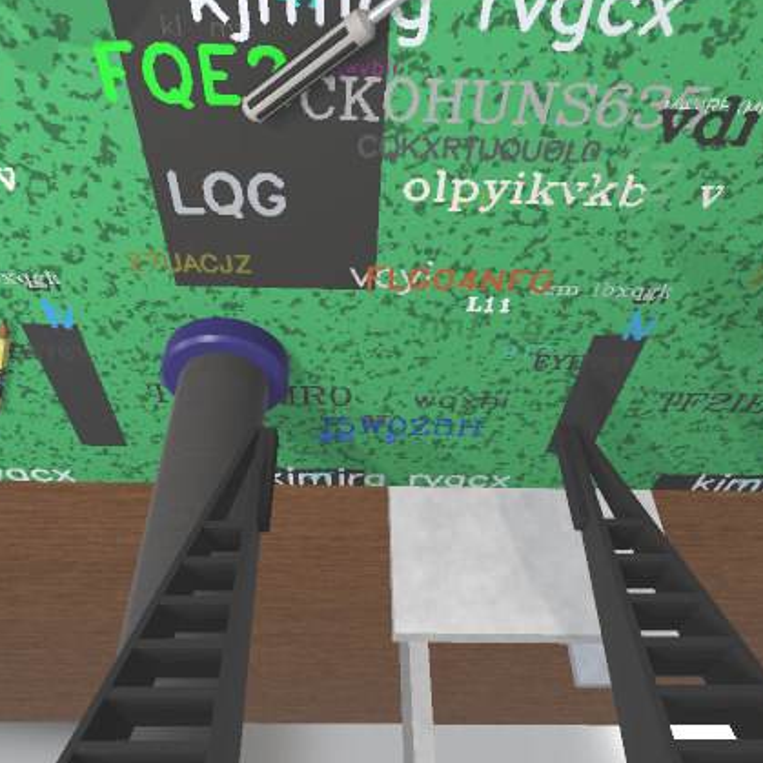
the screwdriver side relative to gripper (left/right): left
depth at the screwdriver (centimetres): 30.1
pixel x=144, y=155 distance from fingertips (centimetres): 28.4
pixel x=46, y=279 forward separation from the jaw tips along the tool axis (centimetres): 24.4
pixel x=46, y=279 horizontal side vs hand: left
